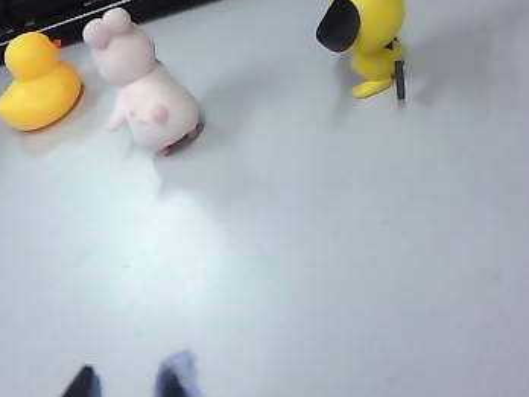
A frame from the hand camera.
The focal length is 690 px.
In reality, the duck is 4.5 centimeters wide.
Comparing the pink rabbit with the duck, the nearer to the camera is the pink rabbit.
